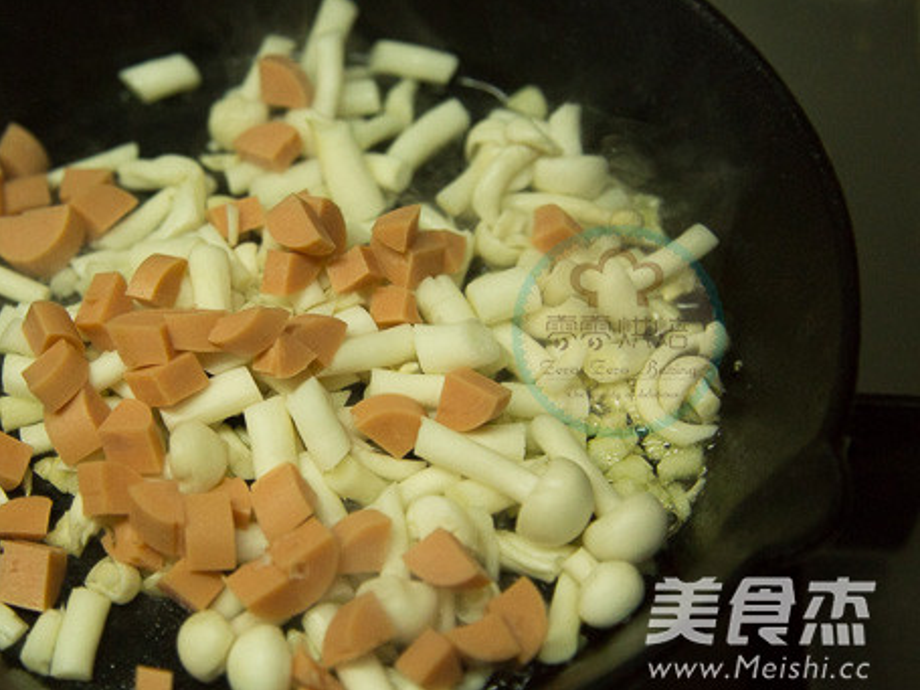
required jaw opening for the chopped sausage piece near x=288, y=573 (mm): 14
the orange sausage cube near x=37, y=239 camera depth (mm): 380
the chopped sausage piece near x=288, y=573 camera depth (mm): 317
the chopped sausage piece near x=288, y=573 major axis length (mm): 22
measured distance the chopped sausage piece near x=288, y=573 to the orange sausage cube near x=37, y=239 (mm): 110
